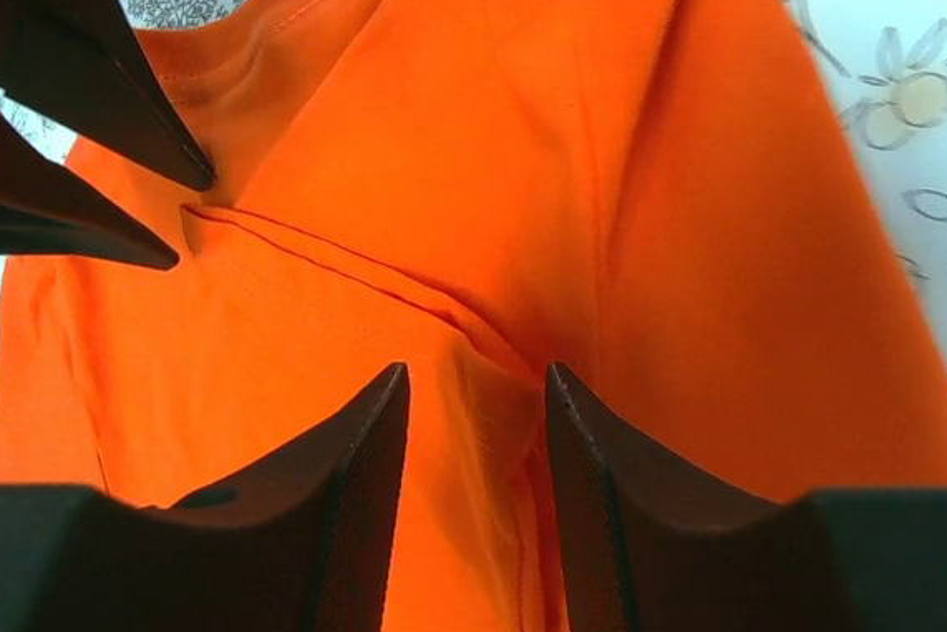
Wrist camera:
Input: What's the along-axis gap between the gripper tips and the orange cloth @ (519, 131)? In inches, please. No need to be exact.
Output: 2 inches in the pointing direction.
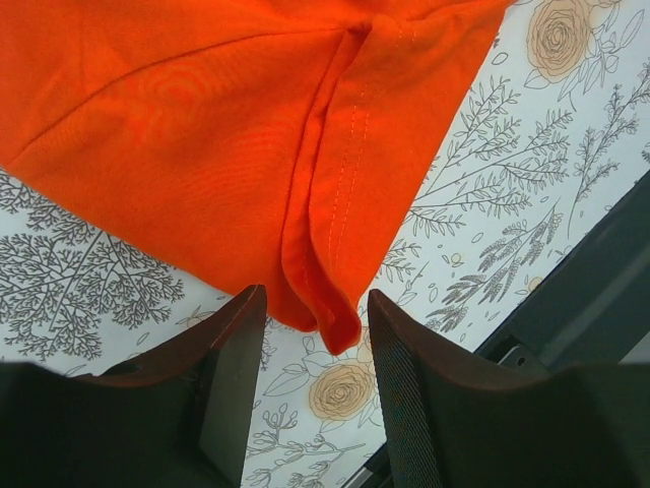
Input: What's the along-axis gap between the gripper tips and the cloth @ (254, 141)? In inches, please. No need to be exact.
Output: 2 inches in the pointing direction.
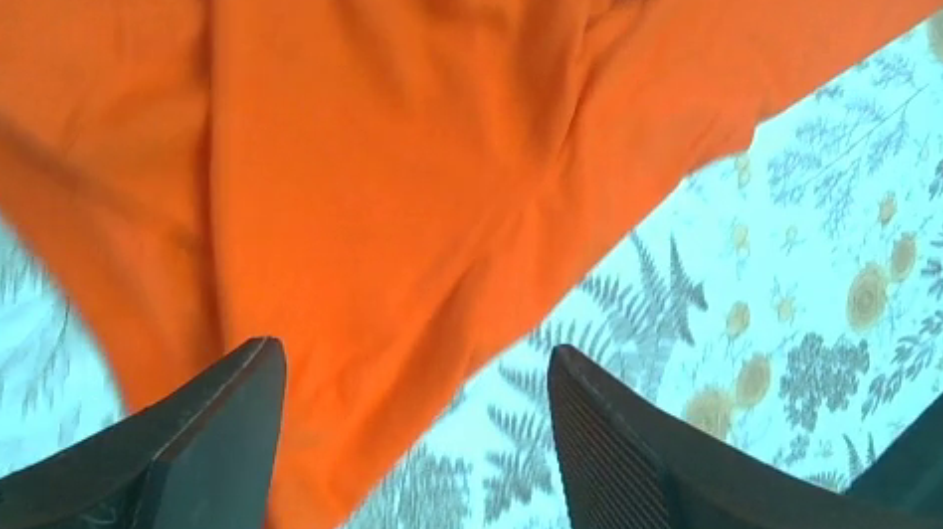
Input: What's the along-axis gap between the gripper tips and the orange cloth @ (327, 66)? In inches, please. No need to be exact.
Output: 5 inches in the pointing direction.
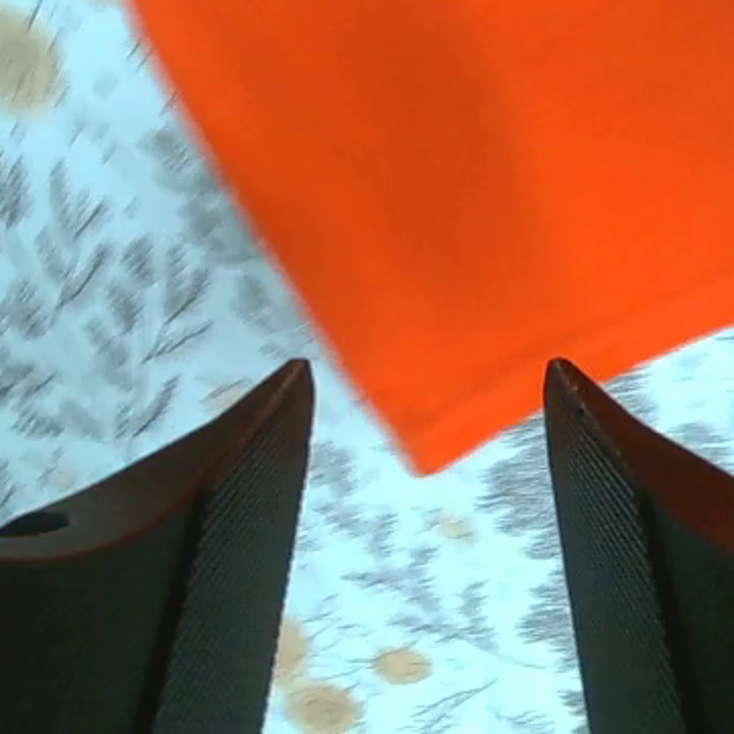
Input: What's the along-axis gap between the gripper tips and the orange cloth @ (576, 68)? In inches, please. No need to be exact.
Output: 4 inches in the pointing direction.
